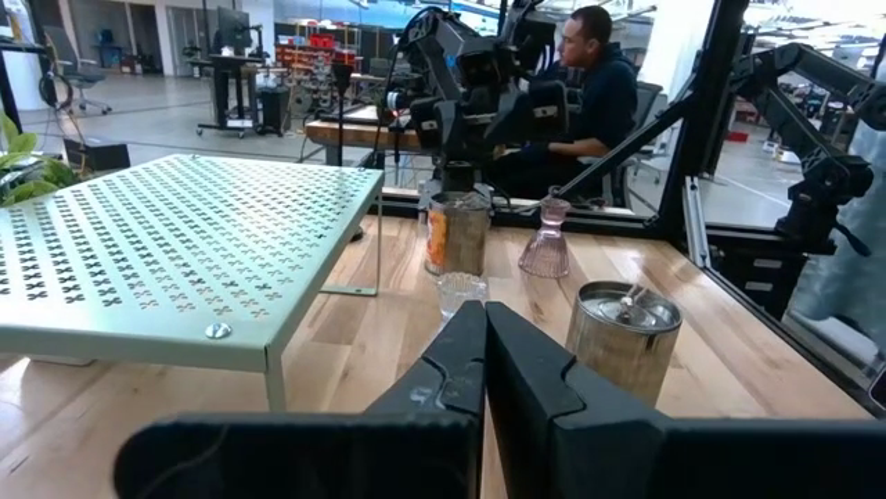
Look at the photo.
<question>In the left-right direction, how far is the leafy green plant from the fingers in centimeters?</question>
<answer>32.4 centimetres to the left.</answer>
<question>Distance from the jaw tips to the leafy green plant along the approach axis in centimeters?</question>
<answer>26.0 centimetres.</answer>
